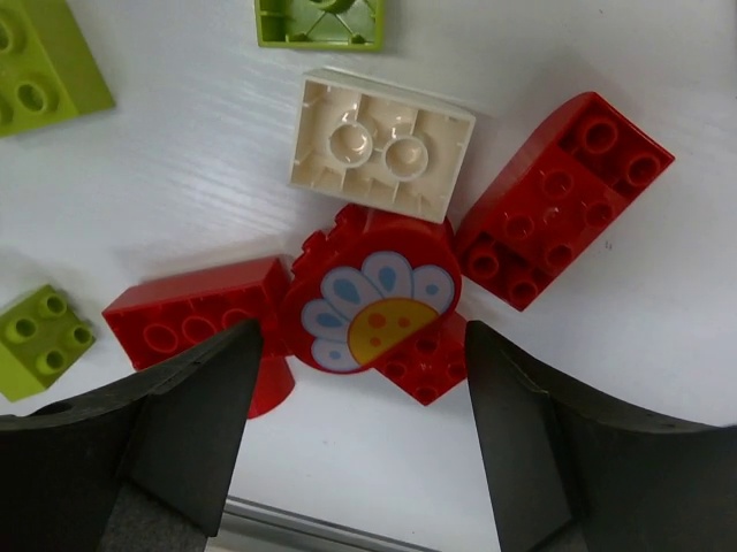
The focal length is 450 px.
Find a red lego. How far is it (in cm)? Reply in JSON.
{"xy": [377, 281], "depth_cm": 13.5}
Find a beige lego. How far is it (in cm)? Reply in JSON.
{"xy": [382, 146], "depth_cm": 12.7}
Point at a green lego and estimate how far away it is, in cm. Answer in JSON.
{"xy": [44, 338], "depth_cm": 17.2}
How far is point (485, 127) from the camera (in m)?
0.141
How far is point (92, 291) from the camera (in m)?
0.182
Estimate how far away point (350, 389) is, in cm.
19.7
